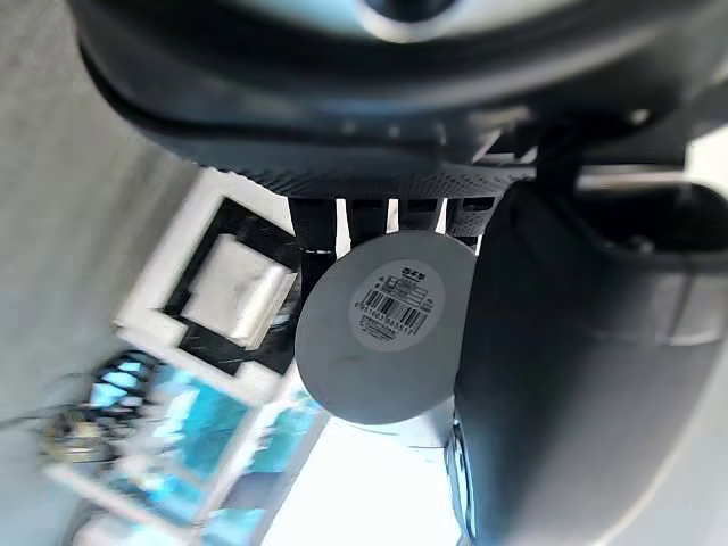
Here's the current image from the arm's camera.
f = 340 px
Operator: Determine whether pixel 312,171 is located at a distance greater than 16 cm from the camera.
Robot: No.
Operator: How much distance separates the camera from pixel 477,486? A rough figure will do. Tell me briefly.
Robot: I'd say 6 cm.
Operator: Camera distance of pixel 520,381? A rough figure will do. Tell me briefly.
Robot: Looks like 5 cm.
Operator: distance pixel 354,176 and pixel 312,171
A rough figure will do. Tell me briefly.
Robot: Just about 1 cm.
